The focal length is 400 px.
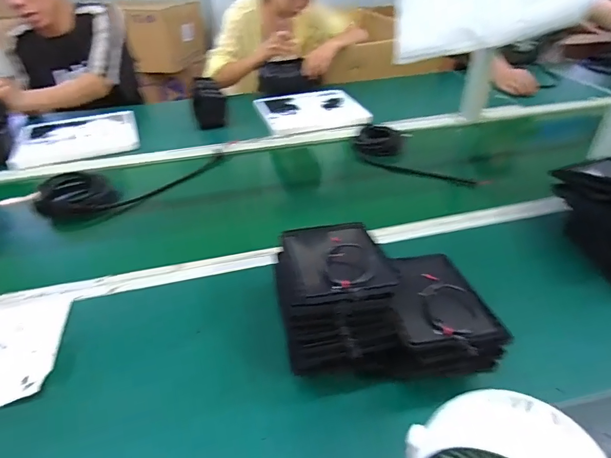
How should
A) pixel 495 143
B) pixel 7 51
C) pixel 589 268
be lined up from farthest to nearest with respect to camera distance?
pixel 495 143 > pixel 7 51 > pixel 589 268

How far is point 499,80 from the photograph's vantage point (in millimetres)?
1540

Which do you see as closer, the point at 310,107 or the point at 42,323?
the point at 42,323

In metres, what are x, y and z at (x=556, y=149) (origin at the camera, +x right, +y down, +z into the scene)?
(1.139, -0.359, 1.819)

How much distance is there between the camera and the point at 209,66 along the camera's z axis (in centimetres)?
147.0

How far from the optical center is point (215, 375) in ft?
1.784

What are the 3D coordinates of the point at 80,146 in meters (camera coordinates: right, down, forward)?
(-0.609, -0.224, 1.086)

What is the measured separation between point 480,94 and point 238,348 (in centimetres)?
103.2

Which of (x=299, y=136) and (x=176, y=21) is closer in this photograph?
(x=299, y=136)

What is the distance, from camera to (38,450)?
0.444 m

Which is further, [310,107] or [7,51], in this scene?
[7,51]

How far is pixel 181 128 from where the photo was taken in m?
1.335

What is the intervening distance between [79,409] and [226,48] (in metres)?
1.303

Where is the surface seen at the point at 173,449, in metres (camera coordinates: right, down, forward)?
(-0.159, 0.266, 0.484)

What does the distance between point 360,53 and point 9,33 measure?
4.218ft

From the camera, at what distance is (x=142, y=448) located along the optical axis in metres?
0.475

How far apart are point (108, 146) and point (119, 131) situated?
7.9 cm

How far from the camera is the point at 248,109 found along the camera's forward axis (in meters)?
1.285

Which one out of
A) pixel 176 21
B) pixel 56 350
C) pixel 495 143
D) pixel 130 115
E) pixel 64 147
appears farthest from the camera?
pixel 176 21

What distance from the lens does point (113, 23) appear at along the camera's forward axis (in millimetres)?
1330

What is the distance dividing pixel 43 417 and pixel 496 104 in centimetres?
145.9

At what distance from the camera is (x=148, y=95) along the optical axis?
8.057ft

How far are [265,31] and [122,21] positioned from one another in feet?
1.562
